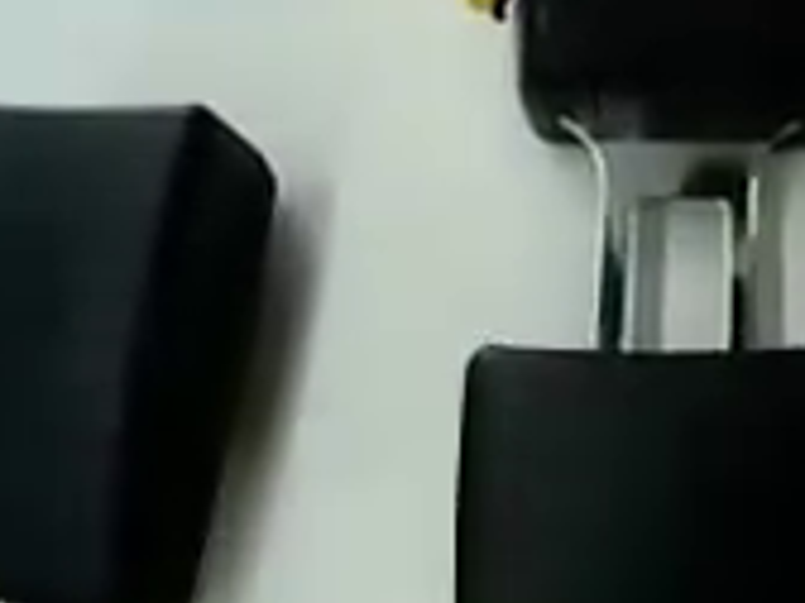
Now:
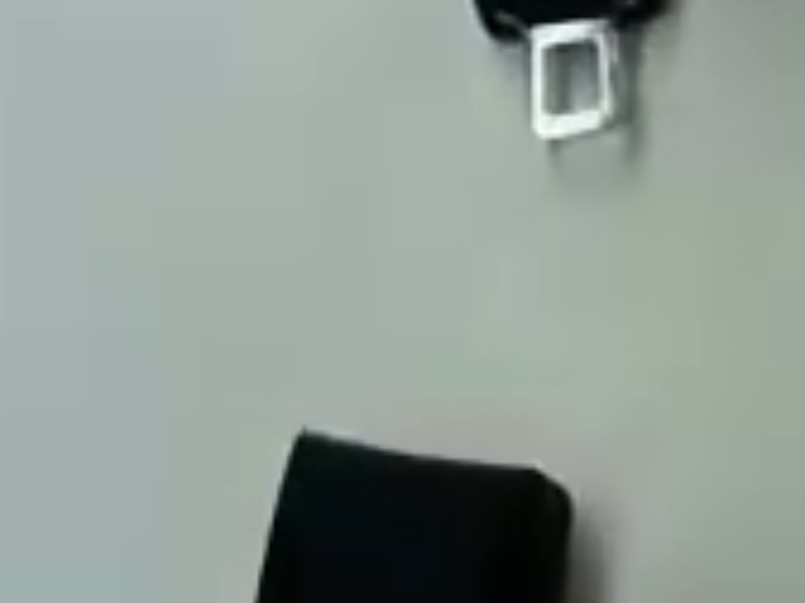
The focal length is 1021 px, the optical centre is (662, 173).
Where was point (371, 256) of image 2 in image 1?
out of view
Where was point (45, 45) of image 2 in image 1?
out of view
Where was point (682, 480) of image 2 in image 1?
[413, 172]
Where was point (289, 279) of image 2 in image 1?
[25, 12]
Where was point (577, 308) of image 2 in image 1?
out of view
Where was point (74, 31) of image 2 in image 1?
out of view
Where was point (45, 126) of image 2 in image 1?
out of view
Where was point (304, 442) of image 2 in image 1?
out of view
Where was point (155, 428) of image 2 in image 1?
out of view
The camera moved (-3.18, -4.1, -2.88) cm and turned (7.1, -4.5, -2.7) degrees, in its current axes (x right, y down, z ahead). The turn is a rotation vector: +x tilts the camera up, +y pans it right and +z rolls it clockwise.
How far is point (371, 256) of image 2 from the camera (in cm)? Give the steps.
Same point in image 1: out of view, so can't triangulate
Depth by eye ≈ 22.6 cm
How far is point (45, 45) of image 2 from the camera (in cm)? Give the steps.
Same point in image 1: out of view, so can't triangulate
Depth by eye ≈ 28.2 cm
